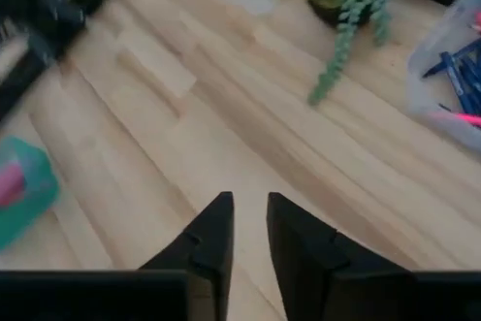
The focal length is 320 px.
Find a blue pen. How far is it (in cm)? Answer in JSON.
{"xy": [451, 69], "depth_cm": 32.7}
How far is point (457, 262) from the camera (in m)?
0.295
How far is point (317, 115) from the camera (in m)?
0.387
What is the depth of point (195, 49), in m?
0.493
